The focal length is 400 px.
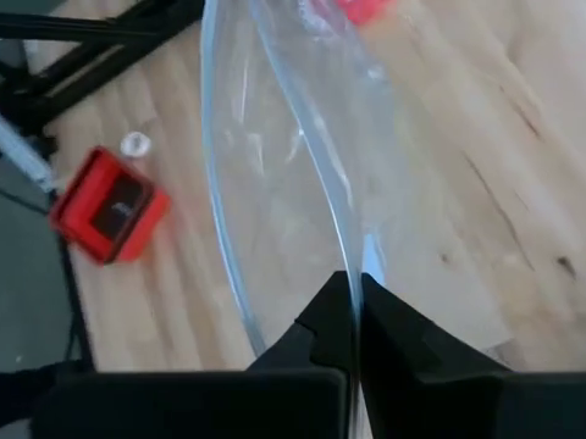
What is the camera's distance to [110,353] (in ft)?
1.622

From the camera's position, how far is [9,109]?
1.885ft

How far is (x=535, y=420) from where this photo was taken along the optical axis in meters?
0.035

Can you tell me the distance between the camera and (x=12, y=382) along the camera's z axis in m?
1.096

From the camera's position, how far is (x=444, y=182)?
1.264 ft

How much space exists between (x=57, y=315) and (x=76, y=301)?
3.906ft

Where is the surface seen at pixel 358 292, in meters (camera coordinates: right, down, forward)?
(0.015, 0.017, 0.090)

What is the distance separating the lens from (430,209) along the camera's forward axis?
1.266 ft

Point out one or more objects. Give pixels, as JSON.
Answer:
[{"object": "clear plastic bag", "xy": [283, 183]}]

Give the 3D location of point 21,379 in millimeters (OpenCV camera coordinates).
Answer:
(-746, 442, 1120)

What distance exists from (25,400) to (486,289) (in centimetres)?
124.6

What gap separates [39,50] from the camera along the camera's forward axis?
0.658 metres

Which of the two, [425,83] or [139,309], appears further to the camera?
[139,309]

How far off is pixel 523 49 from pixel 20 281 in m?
1.876

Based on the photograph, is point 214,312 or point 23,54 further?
point 23,54

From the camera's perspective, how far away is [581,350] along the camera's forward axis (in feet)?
1.033

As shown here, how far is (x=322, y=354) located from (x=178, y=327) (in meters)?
0.439

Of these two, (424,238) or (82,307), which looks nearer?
(424,238)
